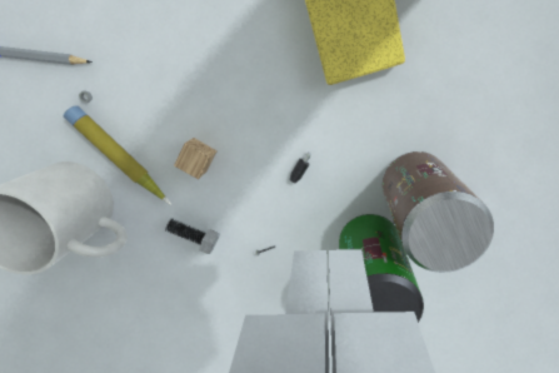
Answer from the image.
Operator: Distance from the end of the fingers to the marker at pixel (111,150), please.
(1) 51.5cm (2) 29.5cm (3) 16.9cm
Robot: 2
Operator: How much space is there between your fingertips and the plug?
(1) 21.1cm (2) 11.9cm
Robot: 1
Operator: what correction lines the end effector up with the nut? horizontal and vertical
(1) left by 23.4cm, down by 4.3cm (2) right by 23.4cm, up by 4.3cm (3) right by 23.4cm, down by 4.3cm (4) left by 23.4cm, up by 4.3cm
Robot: 4
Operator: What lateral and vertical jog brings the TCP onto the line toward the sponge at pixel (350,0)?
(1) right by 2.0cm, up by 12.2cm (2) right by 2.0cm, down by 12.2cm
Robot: 1
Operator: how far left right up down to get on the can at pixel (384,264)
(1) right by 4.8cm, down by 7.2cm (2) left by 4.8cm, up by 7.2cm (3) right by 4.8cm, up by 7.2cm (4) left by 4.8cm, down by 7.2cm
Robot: 1
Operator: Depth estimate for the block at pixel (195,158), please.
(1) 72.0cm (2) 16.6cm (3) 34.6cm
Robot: 3
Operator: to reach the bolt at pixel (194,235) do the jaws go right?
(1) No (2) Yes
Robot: 1
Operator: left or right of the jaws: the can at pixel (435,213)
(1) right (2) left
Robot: 1
